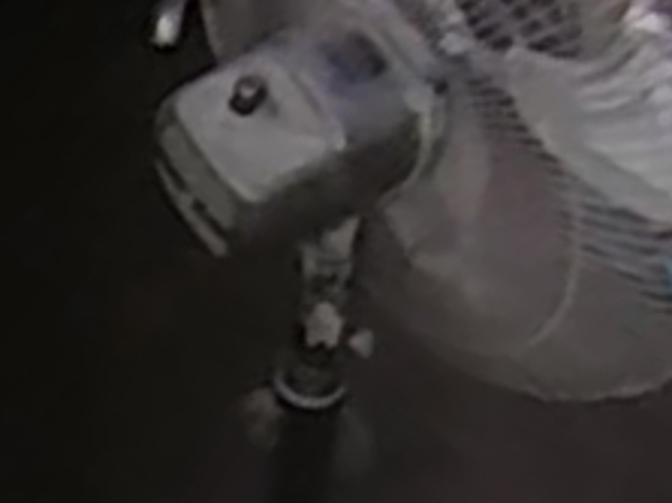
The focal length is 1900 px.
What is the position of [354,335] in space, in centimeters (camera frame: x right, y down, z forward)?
(1.2, 5.8, 133.0)

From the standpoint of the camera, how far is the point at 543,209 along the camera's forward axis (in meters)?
1.209

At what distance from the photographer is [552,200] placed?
1204mm

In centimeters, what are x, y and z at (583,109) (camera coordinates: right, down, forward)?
(14.0, -8.1, 110.1)

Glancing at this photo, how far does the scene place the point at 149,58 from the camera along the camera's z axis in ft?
8.475

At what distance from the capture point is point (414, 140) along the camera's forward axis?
1.151 meters

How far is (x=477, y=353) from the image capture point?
1258 mm

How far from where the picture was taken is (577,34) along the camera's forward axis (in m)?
1.102

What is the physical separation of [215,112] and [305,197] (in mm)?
73

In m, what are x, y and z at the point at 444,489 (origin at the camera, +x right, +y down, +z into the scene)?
(0.113, 0.252, 2.047)

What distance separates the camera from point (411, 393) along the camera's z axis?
6.764 feet

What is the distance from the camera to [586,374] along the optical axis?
123.2 cm

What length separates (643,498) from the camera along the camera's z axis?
2108mm
